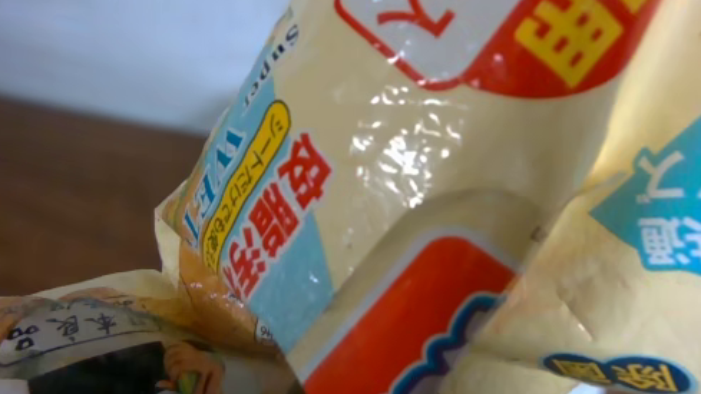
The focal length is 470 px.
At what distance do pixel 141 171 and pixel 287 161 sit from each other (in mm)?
336

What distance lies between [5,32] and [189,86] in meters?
0.180

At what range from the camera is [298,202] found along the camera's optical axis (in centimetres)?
7.2

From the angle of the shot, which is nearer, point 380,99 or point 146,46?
point 380,99

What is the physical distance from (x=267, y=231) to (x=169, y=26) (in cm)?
28.0

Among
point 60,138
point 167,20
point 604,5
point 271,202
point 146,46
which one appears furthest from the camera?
point 60,138

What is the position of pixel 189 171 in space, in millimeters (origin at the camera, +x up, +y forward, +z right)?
(20, 360, -123)

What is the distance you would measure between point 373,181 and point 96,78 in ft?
1.314

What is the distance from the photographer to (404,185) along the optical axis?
0.213 ft

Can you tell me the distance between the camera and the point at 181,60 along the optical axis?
330 millimetres

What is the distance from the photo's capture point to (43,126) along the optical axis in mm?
430

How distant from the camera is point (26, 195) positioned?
377mm

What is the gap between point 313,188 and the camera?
7.1cm

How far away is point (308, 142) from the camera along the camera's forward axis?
0.071 metres

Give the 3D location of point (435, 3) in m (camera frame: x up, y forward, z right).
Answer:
(0.026, 0.061, 0.011)

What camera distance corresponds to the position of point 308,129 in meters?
0.071

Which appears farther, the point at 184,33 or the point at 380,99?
the point at 184,33

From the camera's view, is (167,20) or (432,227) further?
(167,20)

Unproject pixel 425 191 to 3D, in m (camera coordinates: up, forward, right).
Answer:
(0.001, 0.064, 0.010)

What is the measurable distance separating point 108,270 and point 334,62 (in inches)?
12.03

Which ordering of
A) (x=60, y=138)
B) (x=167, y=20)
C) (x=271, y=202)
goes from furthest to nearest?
(x=60, y=138) > (x=167, y=20) > (x=271, y=202)

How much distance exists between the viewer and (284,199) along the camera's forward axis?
0.074 meters
